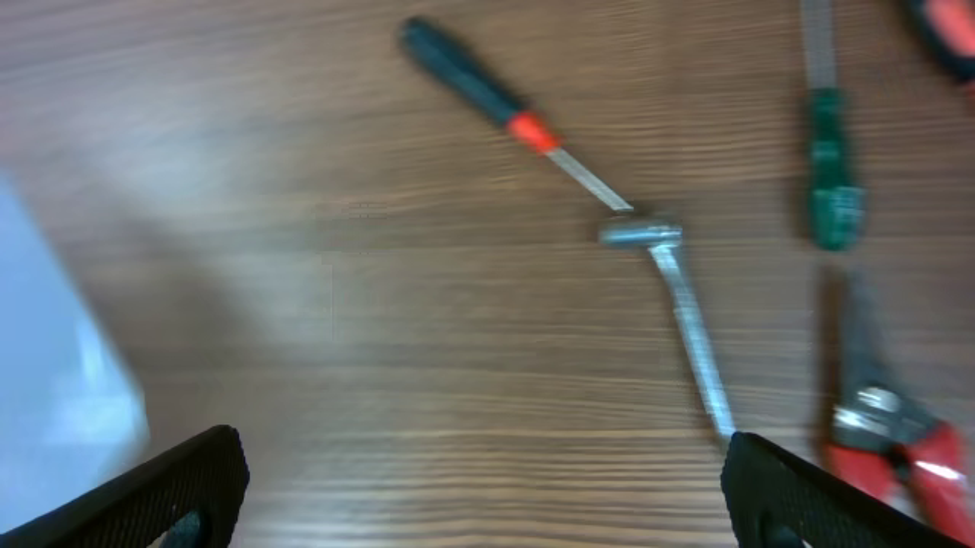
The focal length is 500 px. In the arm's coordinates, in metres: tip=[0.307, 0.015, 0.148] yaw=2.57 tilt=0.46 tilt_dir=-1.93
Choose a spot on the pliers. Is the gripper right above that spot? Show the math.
Pliers: at (891, 440)
Spot straight below the gripper: (517, 348)
Offset right in the picture ≈ 0.167 m
Offset up in the picture ≈ -0.035 m
Picture right, in the arm's axes = (cos(yaw), sin(yaw)) = (cos(2.57), sin(2.57)) = (-0.841, 0.541)
Picture up, in the arm's axes = (-sin(yaw), cos(yaw)) = (-0.541, -0.841)
Move = offset right · picture right + offset up · picture up = 0.167 · (-0.841, 0.541) + (-0.035) · (-0.541, -0.841) = (-0.122, 0.120) m
Target = tip + move = (0.307, 0.015) + (-0.122, 0.120) = (0.185, 0.135) m
Length of the move = √((-0.122)² + 0.120²) = 0.171 m
Lined up (within 0.02 m)? 0.171 ≥ 0.02, so no
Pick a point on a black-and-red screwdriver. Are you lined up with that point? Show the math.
Black-and-red screwdriver: at (437, 52)
Spot straight below the gripper: (517, 348)
Offset right in the picture ≈ -0.038 m
Offset up in the picture ≈ 0.147 m
Picture right, in the arm's axes = (cos(yaw), sin(yaw)) = (cos(2.57), sin(2.57)) = (-0.841, 0.541)
Picture up, in the arm's axes = (-sin(yaw), cos(yaw)) = (-0.541, -0.841)
Move = offset right · picture right + offset up · picture up = -0.038 · (-0.841, 0.541) + 0.147 · (-0.541, -0.841) = (-0.048, -0.144) m
Target = tip + move = (0.307, 0.015) + (-0.048, -0.144) = (0.259, -0.129) m
Length of the move = √((-0.048)² + (-0.144)²) = 0.152 m
Lined up (within 0.02 m)? 0.152 ≥ 0.02, so no
